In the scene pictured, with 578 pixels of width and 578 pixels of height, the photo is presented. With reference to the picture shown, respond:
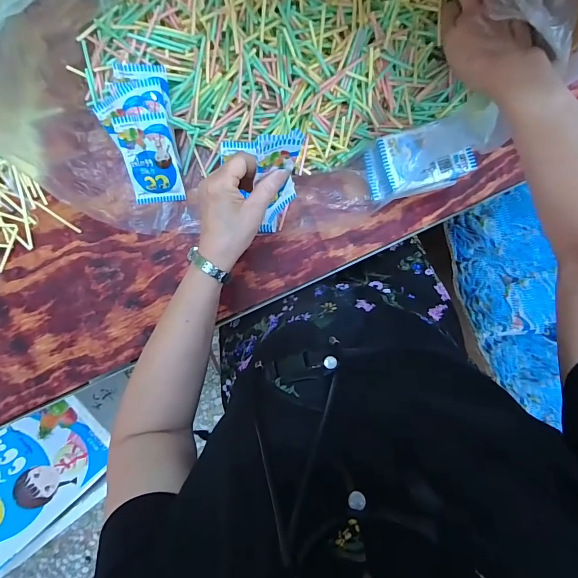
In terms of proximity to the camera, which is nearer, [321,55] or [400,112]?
[321,55]

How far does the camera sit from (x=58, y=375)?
0.53 metres

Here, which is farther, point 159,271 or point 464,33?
point 159,271

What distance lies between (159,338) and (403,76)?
40.7 centimetres

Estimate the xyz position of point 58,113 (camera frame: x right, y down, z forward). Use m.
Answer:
(-0.292, -0.223, 0.479)

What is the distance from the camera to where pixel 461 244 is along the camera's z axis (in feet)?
2.20

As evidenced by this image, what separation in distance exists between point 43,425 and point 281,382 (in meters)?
0.88

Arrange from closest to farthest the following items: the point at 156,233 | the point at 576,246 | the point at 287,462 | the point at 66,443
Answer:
1. the point at 287,462
2. the point at 576,246
3. the point at 156,233
4. the point at 66,443

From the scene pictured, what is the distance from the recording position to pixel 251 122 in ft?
1.51

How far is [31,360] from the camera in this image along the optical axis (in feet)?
1.70

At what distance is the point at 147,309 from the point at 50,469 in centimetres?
67.0

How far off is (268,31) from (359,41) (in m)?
0.10

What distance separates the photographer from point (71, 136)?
0.47 metres

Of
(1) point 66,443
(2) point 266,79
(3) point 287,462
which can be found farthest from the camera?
(1) point 66,443

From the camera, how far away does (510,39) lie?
14.86 inches

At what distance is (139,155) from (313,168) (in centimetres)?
21.8

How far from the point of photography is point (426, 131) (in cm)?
45.5

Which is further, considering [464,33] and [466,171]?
[466,171]

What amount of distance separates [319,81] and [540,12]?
0.21 m

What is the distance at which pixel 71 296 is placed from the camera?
0.51m

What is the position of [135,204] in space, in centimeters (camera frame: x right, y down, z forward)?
(-20.3, -11.1, 49.9)

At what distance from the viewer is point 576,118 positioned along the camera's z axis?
324 millimetres

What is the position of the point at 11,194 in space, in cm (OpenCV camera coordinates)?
(-35.9, -12.2, 49.0)
